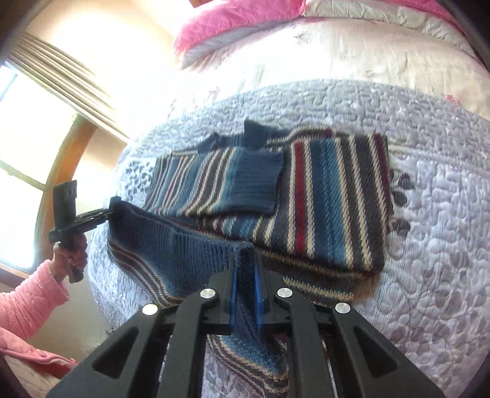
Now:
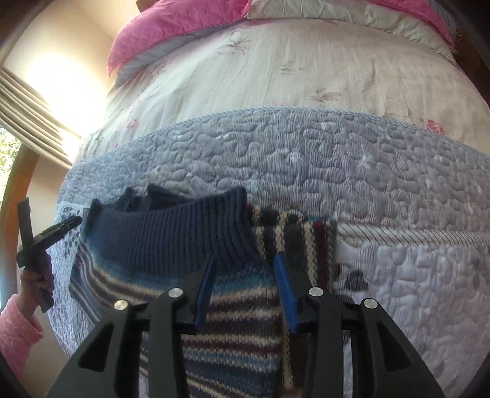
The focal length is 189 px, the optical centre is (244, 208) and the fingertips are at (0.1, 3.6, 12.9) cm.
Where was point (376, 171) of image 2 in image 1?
[409, 117]
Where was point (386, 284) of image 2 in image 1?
[427, 189]
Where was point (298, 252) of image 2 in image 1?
[365, 152]
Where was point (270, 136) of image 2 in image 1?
[338, 93]
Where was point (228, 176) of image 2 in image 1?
[310, 116]
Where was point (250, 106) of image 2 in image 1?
[320, 77]
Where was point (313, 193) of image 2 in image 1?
[369, 126]
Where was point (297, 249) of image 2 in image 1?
[364, 150]
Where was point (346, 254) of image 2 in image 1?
[396, 162]
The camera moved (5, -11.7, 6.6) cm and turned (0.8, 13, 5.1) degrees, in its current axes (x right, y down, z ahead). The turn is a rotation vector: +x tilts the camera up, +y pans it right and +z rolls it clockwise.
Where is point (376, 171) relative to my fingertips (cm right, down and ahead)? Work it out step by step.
Match in image 1: (409, 117)
Lens distortion: too large to triangulate
Depth ≈ 16.5 cm
Right of the camera ≈ 14.3 cm
Down from the camera ≈ -4.1 cm
Offset = (right, down, depth) - fingertips = (14.3, -4.1, 16.5) - (0.1, 3.6, 12.9) = (14.2, -7.7, 3.6) cm
Would closing now pinch that exact spot? no
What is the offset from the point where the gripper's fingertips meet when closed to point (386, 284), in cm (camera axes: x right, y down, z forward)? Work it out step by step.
Match in image 1: (427, 189)
Lens distortion: too large to triangulate
Depth ≈ 13.4 cm
Right of the camera ≈ 13.9 cm
Down from the camera ≈ 7.4 cm
Offset = (right, down, depth) - fingertips = (13.9, 7.4, 13.4) - (0.1, 3.6, 12.9) = (13.8, 3.8, 0.5) cm
Would closing now pinch that exact spot? no
